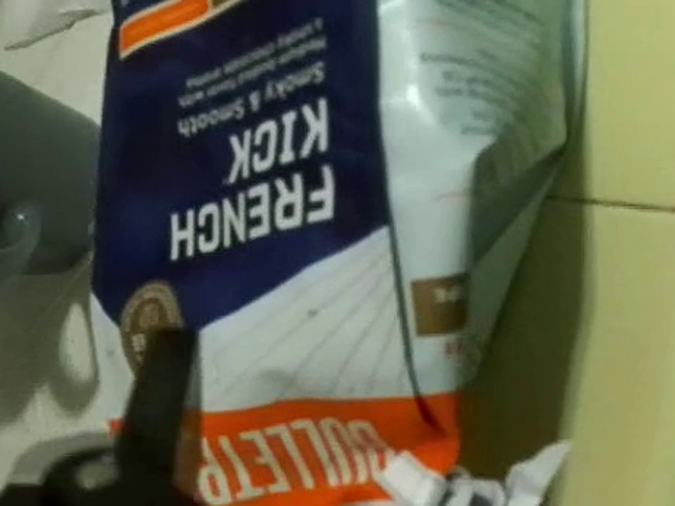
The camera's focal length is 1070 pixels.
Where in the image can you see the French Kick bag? (336, 148)
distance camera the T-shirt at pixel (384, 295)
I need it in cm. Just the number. No T-shirt in view.
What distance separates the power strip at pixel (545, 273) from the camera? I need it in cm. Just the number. Not in the image.
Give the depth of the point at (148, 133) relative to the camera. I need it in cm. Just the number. 23.3
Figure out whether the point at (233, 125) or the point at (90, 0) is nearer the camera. point at (233, 125)
